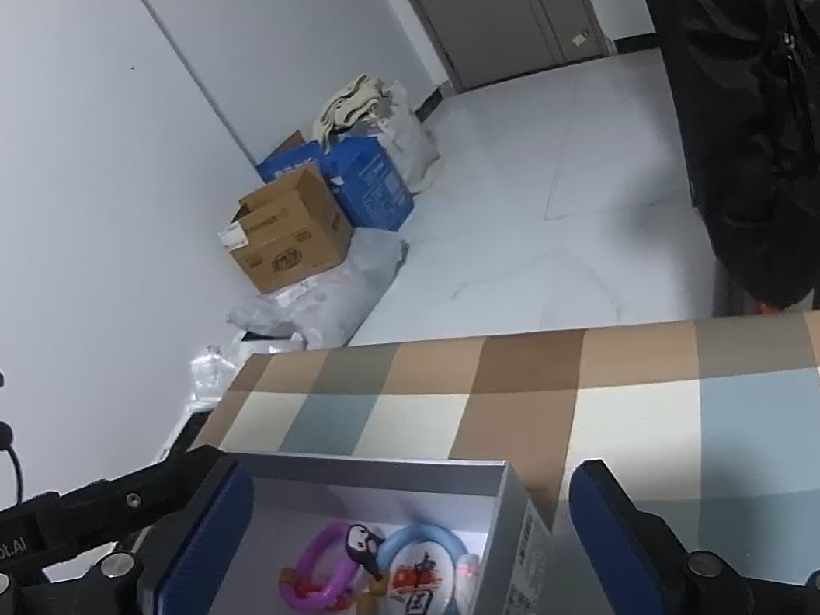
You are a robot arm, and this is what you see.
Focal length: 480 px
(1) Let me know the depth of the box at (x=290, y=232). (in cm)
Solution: Looks like 108.5 centimeters.
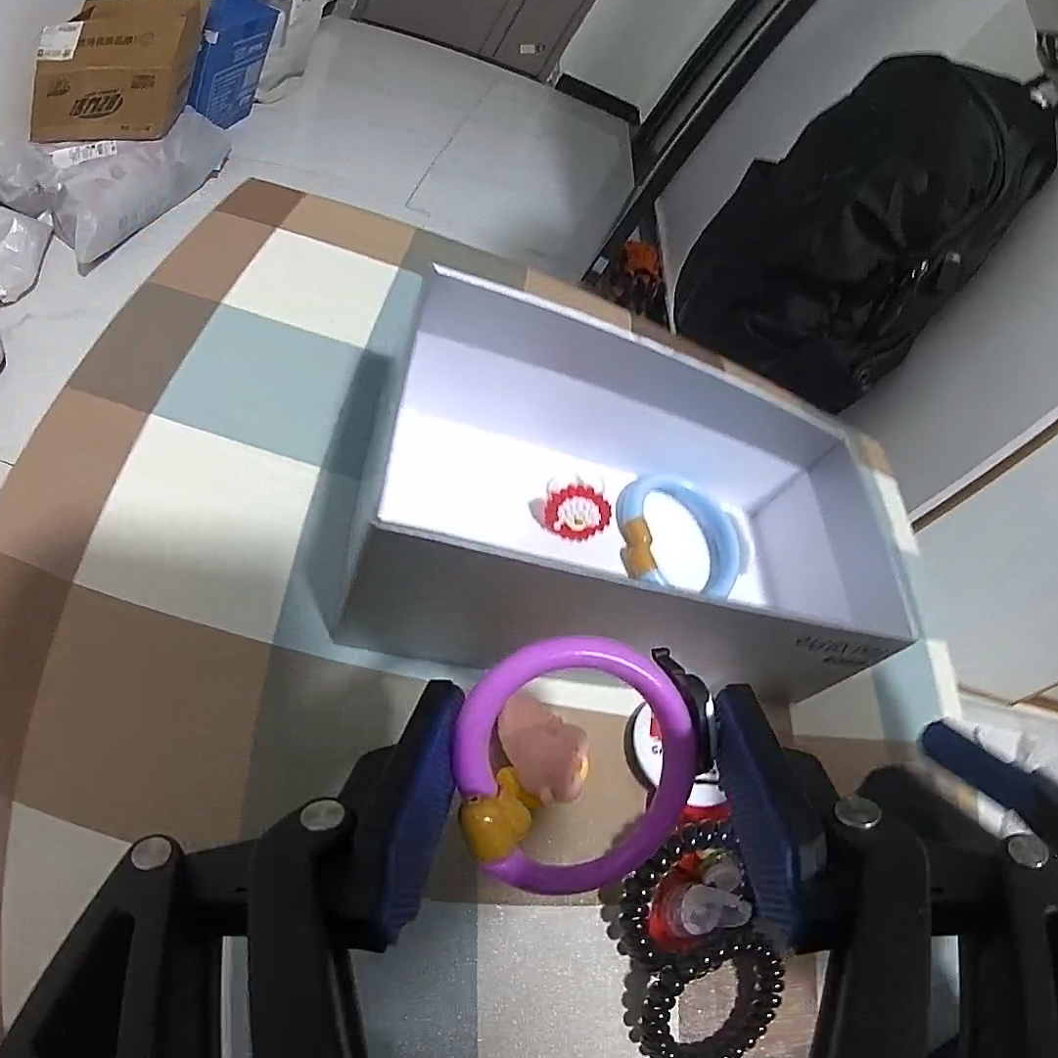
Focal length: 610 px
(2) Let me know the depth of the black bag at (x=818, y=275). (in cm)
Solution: Looks like 45.3 centimeters.
